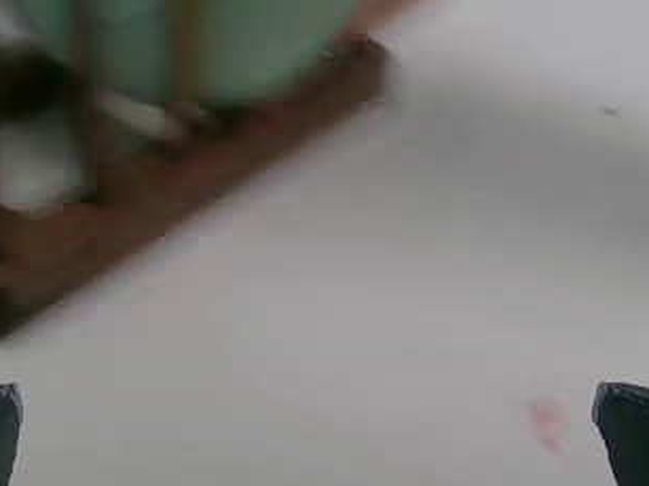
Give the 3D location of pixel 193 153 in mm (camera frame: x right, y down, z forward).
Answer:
(-40, -27, 258)

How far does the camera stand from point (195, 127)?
10.42 inches

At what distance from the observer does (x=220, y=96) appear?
0.267m

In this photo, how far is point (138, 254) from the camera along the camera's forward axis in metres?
0.245

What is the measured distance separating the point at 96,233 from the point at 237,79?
0.070m

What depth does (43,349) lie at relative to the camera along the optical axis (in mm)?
207

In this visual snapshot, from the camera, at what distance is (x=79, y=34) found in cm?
23.6

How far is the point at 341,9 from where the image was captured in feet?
0.820

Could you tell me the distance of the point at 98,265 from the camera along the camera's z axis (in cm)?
22.1

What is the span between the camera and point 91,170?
23.1 cm

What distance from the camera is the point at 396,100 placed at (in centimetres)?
34.9

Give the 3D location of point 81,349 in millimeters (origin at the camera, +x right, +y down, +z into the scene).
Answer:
(-62, 27, 209)

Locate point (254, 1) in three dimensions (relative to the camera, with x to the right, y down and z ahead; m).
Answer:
(-0.020, -0.066, 0.238)
